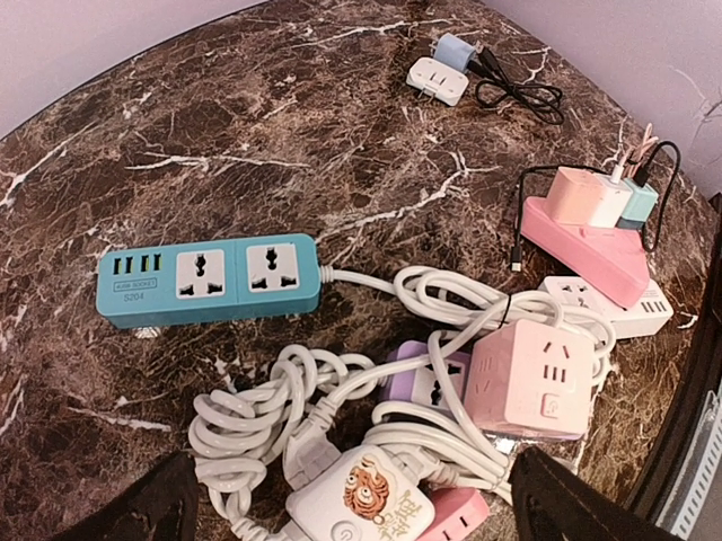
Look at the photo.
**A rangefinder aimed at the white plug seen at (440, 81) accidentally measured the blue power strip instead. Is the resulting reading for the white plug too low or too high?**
Too low.

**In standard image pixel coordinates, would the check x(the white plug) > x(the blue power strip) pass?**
Yes.

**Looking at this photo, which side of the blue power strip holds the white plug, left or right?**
Right.

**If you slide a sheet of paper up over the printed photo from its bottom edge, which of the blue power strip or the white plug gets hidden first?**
The blue power strip.

